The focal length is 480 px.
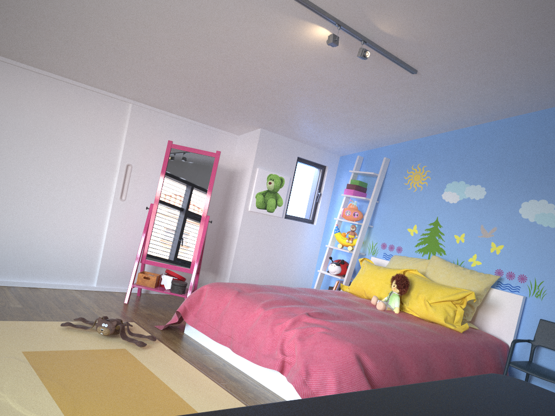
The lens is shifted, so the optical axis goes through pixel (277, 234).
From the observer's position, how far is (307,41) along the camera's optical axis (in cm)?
315

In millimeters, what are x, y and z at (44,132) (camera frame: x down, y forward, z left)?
(-833, 3918, 1901)

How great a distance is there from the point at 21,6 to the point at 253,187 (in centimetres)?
252

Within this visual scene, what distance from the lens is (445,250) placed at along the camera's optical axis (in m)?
4.47

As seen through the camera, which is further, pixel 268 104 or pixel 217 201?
pixel 217 201

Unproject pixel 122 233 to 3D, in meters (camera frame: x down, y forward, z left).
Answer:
(-0.01, 4.46, 1.44)

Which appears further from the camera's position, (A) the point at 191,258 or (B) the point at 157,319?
(A) the point at 191,258

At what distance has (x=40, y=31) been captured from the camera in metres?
3.22

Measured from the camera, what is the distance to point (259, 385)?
2.91 metres

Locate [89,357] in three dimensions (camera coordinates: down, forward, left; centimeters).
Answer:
(71, 277, 108)

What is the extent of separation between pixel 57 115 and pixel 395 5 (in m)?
2.79

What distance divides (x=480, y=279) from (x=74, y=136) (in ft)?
11.8

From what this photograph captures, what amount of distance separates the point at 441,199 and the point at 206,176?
7.30 feet

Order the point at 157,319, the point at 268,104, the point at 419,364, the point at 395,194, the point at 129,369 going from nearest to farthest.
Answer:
the point at 129,369 → the point at 419,364 → the point at 157,319 → the point at 268,104 → the point at 395,194

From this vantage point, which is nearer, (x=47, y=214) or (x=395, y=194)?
(x=47, y=214)

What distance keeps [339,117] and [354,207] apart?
1.06 meters

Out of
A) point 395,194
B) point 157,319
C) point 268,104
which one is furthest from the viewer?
point 395,194

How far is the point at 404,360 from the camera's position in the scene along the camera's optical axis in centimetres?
283

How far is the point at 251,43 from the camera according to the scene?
10.5 feet

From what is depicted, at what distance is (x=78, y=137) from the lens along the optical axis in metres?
4.09

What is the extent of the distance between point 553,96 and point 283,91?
2111 mm

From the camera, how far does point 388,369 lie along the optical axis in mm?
2688

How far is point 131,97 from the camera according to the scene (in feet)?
13.9
